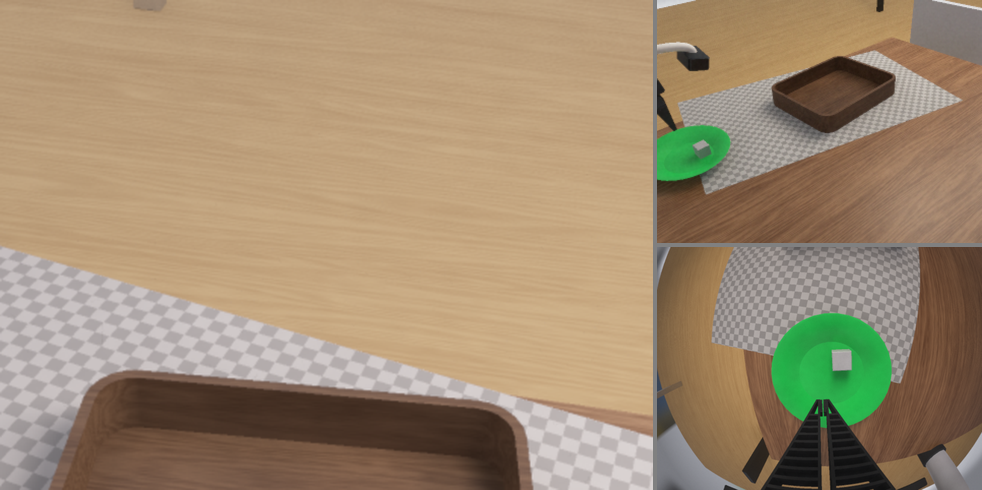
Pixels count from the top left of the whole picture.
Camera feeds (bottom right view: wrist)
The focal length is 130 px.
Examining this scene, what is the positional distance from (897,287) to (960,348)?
192mm

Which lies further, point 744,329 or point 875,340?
point 744,329

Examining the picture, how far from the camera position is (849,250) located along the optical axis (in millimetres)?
131

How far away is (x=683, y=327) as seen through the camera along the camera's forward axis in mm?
1032

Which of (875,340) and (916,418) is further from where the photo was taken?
(916,418)

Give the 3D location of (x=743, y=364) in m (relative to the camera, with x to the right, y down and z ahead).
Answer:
(-0.722, -0.036, 1.070)

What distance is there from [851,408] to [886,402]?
0.063 metres

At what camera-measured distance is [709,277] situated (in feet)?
2.758

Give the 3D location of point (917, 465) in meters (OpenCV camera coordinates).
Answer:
(1.725, 1.708, 1.319)

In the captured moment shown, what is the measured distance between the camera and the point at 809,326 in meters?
0.153

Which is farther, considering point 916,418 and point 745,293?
point 916,418

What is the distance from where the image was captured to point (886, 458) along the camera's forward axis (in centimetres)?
22.7

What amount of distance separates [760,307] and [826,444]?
271mm

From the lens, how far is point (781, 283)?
0.507 feet

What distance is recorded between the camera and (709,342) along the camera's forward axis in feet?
3.437

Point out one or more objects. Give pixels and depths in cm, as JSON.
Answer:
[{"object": "block", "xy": [841, 360], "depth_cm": 14.9}, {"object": "plate", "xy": [815, 375], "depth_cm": 18.2}]

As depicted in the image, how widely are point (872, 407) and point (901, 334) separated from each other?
116 mm

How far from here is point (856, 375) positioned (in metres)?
0.176
